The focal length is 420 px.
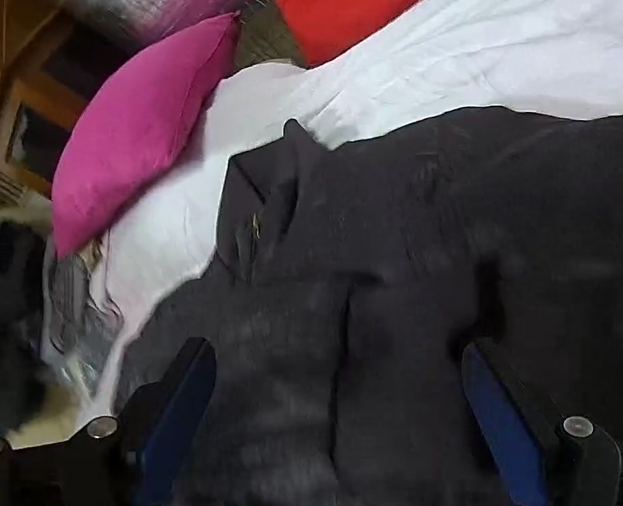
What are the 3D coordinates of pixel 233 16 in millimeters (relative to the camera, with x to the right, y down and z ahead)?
(-146, -425, 671)

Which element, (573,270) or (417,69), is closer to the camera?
(573,270)

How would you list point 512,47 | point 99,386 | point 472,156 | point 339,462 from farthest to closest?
point 99,386 → point 512,47 → point 472,156 → point 339,462

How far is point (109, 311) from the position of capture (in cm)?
71.6

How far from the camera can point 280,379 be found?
232 mm

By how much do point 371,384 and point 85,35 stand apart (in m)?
0.996

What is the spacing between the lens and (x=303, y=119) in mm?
454

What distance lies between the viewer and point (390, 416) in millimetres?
181

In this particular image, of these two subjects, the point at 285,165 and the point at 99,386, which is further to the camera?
the point at 99,386

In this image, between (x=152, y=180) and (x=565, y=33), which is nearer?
(x=565, y=33)

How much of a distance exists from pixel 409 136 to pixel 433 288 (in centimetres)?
11.8

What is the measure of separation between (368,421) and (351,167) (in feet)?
0.605

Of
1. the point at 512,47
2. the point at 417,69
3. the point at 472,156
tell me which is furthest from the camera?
the point at 417,69

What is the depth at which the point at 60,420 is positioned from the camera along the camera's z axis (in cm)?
68.0

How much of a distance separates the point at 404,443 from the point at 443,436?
0.018 meters

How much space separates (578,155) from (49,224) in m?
0.985

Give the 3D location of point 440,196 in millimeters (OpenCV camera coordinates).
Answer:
(71, -31, 224)

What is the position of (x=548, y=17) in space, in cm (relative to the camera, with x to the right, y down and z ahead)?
(18.0, -17.9, 25.0)

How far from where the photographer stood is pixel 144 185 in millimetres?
571

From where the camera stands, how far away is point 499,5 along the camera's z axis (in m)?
0.297

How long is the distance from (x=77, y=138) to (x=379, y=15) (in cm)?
47.6

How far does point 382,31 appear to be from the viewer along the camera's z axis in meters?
0.420

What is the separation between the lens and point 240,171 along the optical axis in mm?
442
